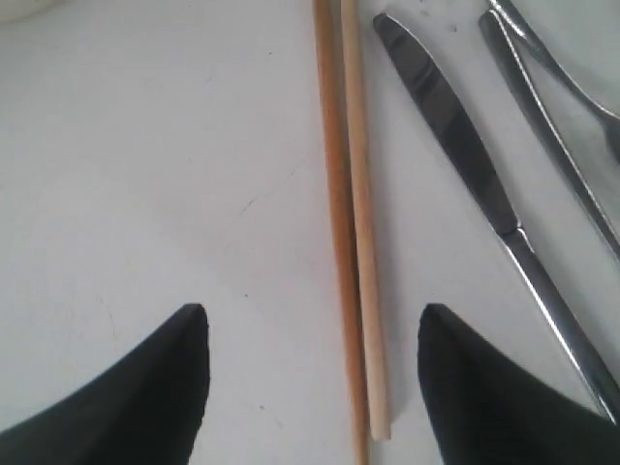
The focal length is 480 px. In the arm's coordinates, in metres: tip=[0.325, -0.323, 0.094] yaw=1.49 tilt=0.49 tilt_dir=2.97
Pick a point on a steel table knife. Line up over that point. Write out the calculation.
Steel table knife: pixel (433, 96)
Where the gripper would land: (304, 314)
Gap right in the picture ≈ 0.054 m
Gap up in the picture ≈ 0.089 m
Picture right, in the arm's axes = (cos(yaw), sin(yaw)) = (cos(1.49), sin(1.49)) = (0.081, 0.997)
Picture up, in the arm's axes = (-sin(yaw), cos(yaw)) = (-0.997, 0.081)
Move = gap right × picture right + gap up × picture up = 0.054 × (0.081, 0.997) + 0.089 × (-0.997, 0.081) = (-0.084, 0.061) m
Target = tip + move = (0.325, -0.323) + (-0.084, 0.061) = (0.241, -0.262) m
Length of the move = √((-0.084)² + 0.061²) = 0.104 m
Lined up to begin with (within 0.02 m)? 0.104 ≥ 0.02, so no
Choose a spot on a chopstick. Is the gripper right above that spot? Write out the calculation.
Chopstick: pixel (324, 19)
Where the gripper would land: (304, 314)
Gap right in the picture ≈ 0.008 m
Gap up in the picture ≈ 0.121 m
Picture right, in the arm's axes = (cos(yaw), sin(yaw)) = (cos(1.49), sin(1.49)) = (0.081, 0.997)
Picture up, in the arm's axes = (-sin(yaw), cos(yaw)) = (-0.997, 0.081)
Move = gap right × picture right + gap up × picture up = 0.008 × (0.081, 0.997) + 0.121 × (-0.997, 0.081) = (-0.120, 0.018) m
Target = tip + move = (0.325, -0.323) + (-0.120, 0.018) = (0.205, -0.305) m
Length of the move = √((-0.120)² + 0.018²) = 0.121 m
Lined up (within 0.02 m)? 0.121 ≥ 0.02, so no
